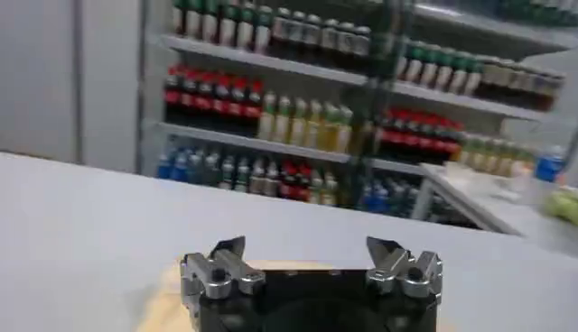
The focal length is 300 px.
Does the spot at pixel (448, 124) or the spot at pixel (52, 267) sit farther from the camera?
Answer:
the spot at pixel (448, 124)
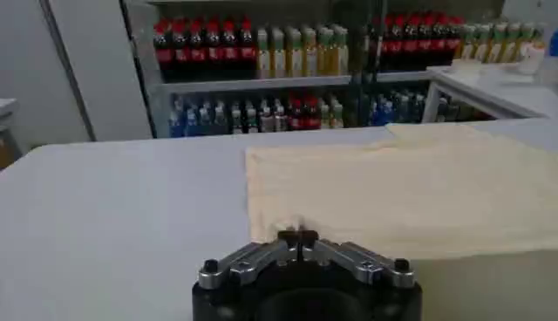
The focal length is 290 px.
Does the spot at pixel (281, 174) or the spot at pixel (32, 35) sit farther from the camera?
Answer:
the spot at pixel (32, 35)
